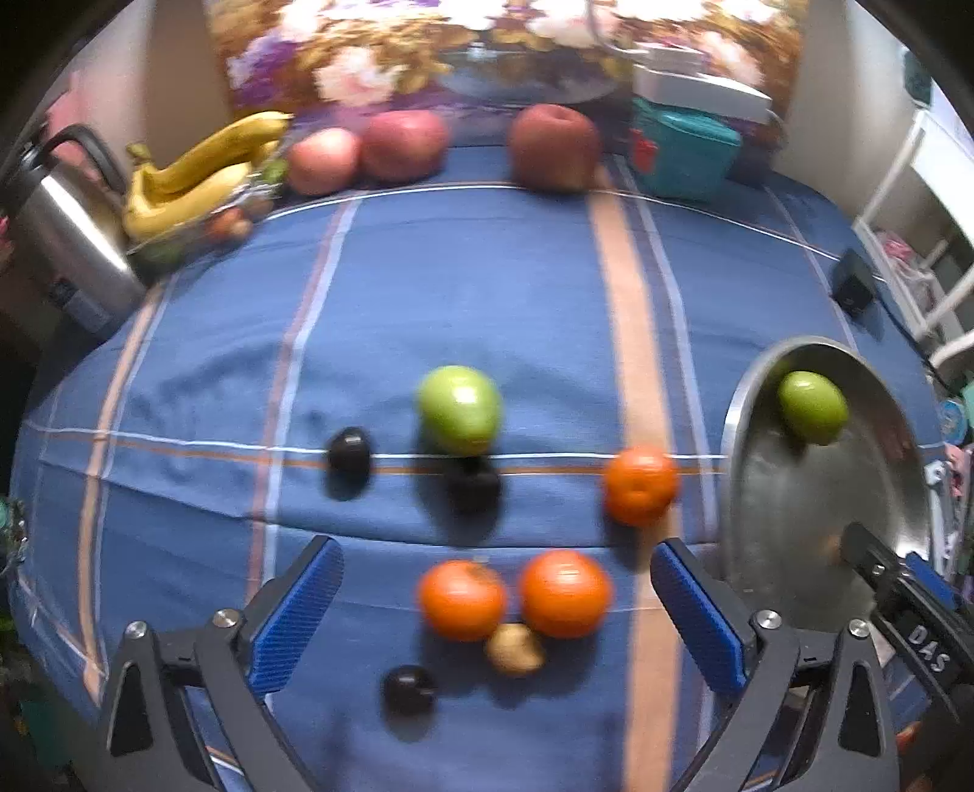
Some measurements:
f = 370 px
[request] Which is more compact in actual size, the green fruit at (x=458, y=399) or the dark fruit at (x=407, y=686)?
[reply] the dark fruit
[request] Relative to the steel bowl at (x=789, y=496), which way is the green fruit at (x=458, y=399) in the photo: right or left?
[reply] left
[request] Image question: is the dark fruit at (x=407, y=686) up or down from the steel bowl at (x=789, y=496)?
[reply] down
